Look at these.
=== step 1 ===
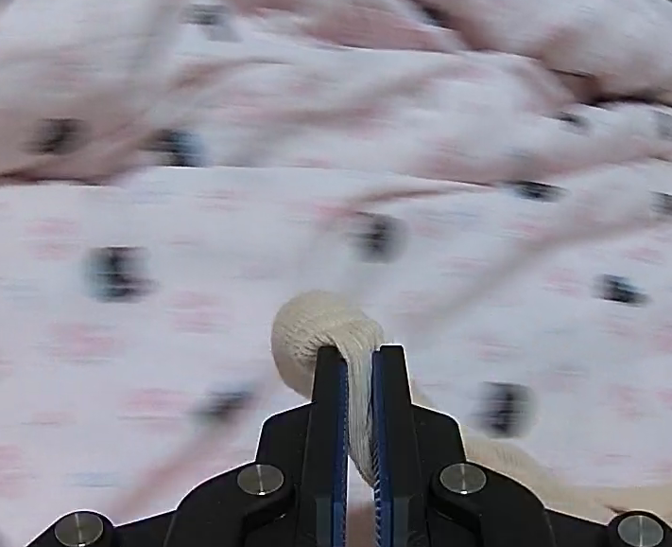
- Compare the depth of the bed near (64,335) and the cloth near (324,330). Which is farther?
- Of the two, the bed near (64,335) and the cloth near (324,330), the farther is the bed.
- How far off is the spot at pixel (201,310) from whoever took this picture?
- In camera coordinates, the spot at pixel (201,310) has a depth of 31.4 cm.
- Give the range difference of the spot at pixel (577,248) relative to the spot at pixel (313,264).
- From the camera, the spot at pixel (577,248) is more distant than the spot at pixel (313,264) by 6.5 cm.
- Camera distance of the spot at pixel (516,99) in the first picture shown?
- Looking through the camera, the spot at pixel (516,99) in the first picture shown is about 39.8 cm away.
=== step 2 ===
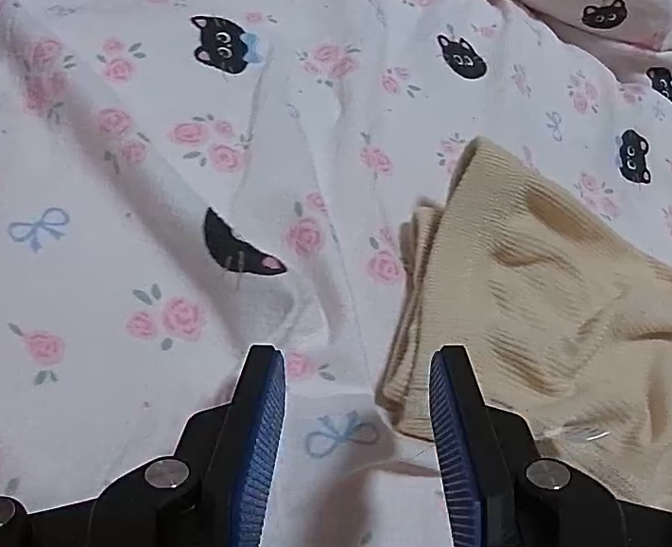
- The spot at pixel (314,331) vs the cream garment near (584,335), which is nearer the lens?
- The nearer to the camera, of the spot at pixel (314,331) and the cream garment near (584,335), is the spot at pixel (314,331).
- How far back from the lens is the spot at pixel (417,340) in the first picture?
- The camera is separated from the spot at pixel (417,340) in the first picture by 32.0 cm.
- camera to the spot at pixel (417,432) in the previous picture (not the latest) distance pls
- Along the camera's viewing axis, the spot at pixel (417,432) in the previous picture (not the latest) is 9.5 cm out.
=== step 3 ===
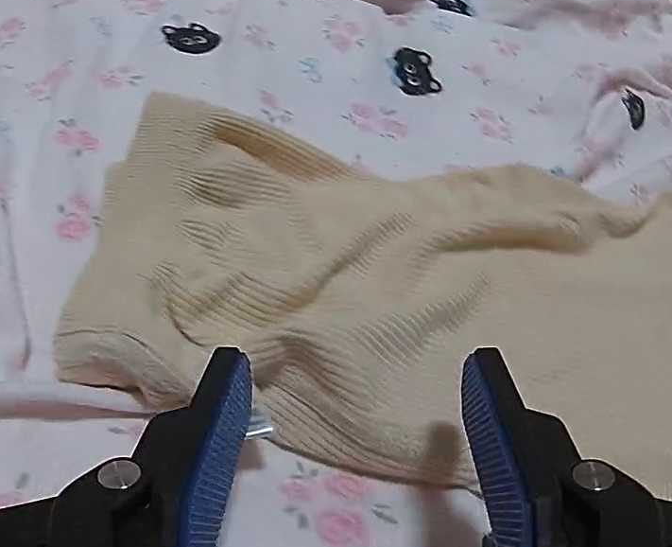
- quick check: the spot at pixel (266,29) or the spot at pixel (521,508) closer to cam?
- In the depth comparison of the spot at pixel (266,29) and the spot at pixel (521,508), the closer one is the spot at pixel (521,508).
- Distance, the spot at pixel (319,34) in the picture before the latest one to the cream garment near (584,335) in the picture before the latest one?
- From the spot at pixel (319,34) in the picture before the latest one to the cream garment near (584,335) in the picture before the latest one it is 18.1 cm.
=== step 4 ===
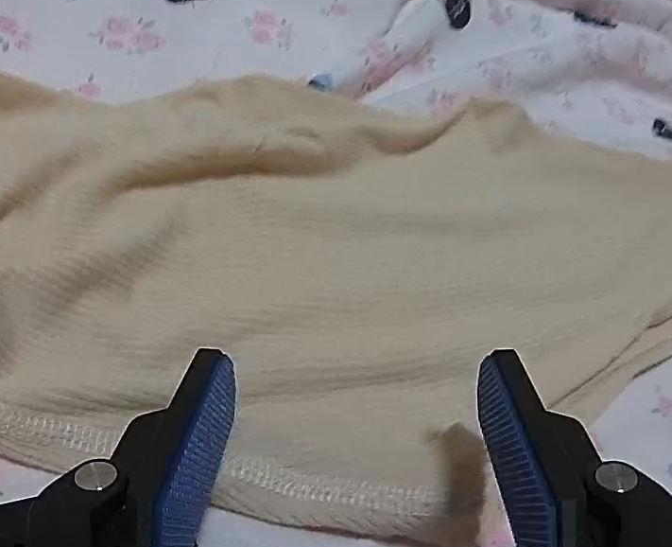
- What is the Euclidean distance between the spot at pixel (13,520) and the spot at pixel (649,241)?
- As the crow flies, the spot at pixel (13,520) to the spot at pixel (649,241) is 27.8 cm.
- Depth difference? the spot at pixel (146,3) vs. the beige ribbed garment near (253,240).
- The offset in depth of the spot at pixel (146,3) relative to the beige ribbed garment near (253,240) is 7.3 cm.
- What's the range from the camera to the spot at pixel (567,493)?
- Relative to the camera, the spot at pixel (567,493) sits at a depth of 7.6 cm.
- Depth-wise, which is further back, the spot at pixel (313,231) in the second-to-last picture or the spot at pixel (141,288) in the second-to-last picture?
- Of the spot at pixel (313,231) in the second-to-last picture and the spot at pixel (141,288) in the second-to-last picture, the more remote from the camera is the spot at pixel (313,231) in the second-to-last picture.
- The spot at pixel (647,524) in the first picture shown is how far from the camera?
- The spot at pixel (647,524) in the first picture shown has a depth from the camera of 6.8 cm.
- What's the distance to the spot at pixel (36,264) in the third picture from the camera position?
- The depth of the spot at pixel (36,264) in the third picture is 16.4 cm.
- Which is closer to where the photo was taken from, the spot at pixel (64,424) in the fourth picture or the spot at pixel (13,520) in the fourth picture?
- When the spot at pixel (64,424) in the fourth picture and the spot at pixel (13,520) in the fourth picture are compared by distance to the camera, the closer is the spot at pixel (13,520) in the fourth picture.
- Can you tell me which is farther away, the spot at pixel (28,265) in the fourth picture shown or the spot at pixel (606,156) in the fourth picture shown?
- Between the spot at pixel (28,265) in the fourth picture shown and the spot at pixel (606,156) in the fourth picture shown, the greater distance from the camera belongs to the spot at pixel (606,156) in the fourth picture shown.
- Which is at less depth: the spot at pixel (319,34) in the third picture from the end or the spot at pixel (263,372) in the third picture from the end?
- Of the two, the spot at pixel (319,34) in the third picture from the end and the spot at pixel (263,372) in the third picture from the end, the one nearest the camera is the spot at pixel (263,372) in the third picture from the end.
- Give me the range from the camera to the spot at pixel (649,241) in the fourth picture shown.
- Looking through the camera, the spot at pixel (649,241) in the fourth picture shown is about 25.6 cm away.
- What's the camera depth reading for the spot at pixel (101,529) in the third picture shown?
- The camera is separated from the spot at pixel (101,529) in the third picture shown by 6.9 cm.
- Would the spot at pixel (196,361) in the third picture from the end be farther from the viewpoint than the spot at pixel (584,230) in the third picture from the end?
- no
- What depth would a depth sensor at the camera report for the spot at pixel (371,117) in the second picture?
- Relative to the camera, the spot at pixel (371,117) in the second picture sits at a depth of 23.8 cm.
